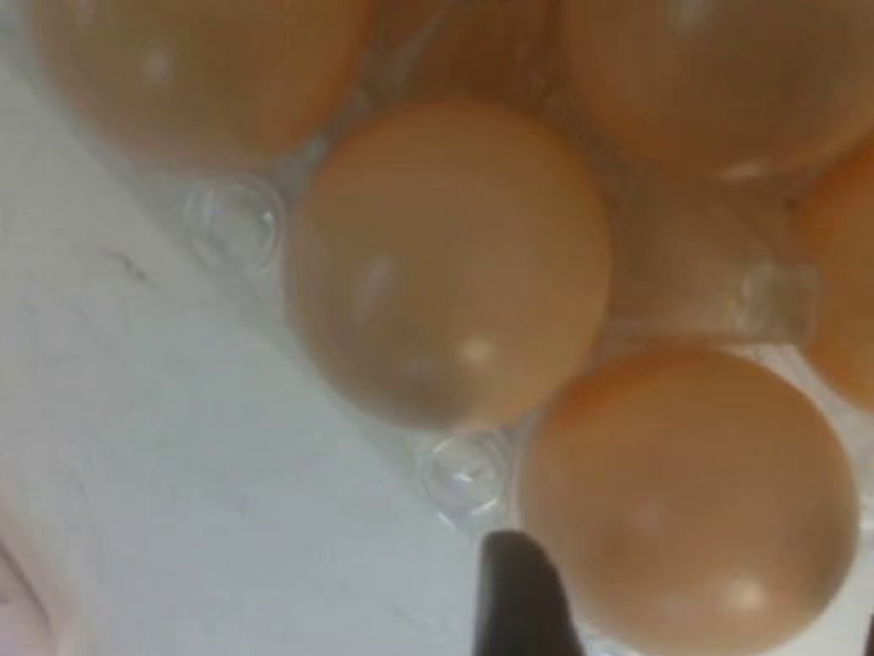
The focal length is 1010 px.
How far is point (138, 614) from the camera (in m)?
0.206
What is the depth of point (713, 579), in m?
0.130
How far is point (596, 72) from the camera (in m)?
0.132
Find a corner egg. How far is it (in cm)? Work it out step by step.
Pixel: (690, 504)
Edge pixels: (601, 365), (788, 638)
Apparent size = sqrt((788 - 601)**2 + (638 - 365)**2) = 331 px
Actual size ~ 4.4 cm
Depth = focal length * actual size / apparent size = 1010 * 4.4 / 331 = 13.4 cm
